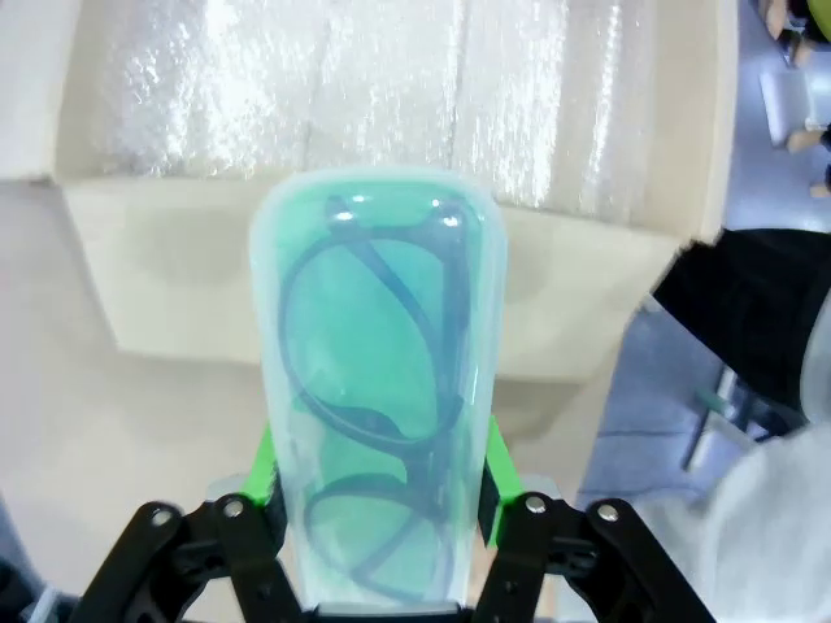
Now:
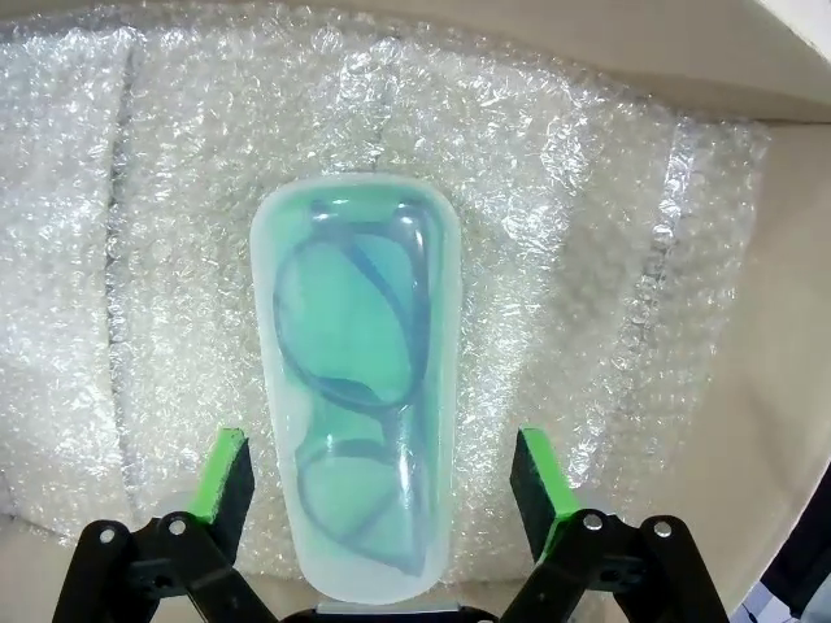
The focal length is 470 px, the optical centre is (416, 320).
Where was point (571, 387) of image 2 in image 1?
[588, 56]
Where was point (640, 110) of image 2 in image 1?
out of view
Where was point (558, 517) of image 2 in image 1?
on the gripper
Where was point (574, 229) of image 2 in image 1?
out of view
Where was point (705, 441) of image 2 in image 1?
[666, 60]
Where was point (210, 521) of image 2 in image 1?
on the gripper
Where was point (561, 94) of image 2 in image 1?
out of view
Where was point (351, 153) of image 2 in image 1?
out of view
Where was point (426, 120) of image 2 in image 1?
out of view
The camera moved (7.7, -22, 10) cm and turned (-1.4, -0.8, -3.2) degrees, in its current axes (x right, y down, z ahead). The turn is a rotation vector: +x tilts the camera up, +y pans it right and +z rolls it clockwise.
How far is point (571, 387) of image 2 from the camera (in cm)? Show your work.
Same point in image 1: (588, 56)
Lens distortion: too large to triangulate
Estimated depth ≈ 18.3 cm
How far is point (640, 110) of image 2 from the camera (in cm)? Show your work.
Same point in image 1: out of view, so can't triangulate
Estimated depth ≈ 14.6 cm
